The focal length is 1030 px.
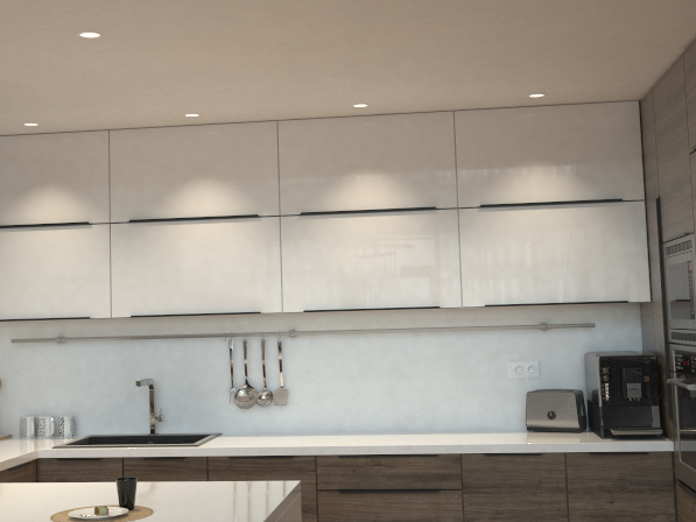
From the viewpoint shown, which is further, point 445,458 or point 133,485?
point 445,458

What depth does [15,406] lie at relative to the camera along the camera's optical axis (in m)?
5.44

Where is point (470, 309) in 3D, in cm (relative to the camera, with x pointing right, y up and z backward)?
(61, -24, -523)

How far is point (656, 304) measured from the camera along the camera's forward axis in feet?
15.5

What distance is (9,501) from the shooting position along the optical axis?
11.0 feet

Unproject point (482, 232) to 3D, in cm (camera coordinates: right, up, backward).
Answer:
(63, 14, -493)

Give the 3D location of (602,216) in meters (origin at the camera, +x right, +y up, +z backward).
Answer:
(1.18, 0.21, -4.88)

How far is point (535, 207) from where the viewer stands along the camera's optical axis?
4915 mm

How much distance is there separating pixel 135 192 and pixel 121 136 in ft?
0.96

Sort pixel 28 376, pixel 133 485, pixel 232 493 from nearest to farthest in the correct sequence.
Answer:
pixel 133 485, pixel 232 493, pixel 28 376

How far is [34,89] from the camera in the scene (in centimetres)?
421

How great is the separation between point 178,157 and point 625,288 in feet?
7.31

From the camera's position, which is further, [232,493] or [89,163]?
[89,163]

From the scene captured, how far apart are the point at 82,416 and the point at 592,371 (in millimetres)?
2600

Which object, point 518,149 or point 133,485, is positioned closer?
point 133,485

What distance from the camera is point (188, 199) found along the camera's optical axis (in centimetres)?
508

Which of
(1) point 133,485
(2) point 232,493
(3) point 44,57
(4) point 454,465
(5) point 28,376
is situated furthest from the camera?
(5) point 28,376

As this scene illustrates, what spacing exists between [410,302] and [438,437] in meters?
0.64

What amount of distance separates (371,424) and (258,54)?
2.20 m

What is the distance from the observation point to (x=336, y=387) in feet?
17.3

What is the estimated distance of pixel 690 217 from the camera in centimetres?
401

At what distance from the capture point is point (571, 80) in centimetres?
444

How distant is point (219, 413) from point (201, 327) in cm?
45
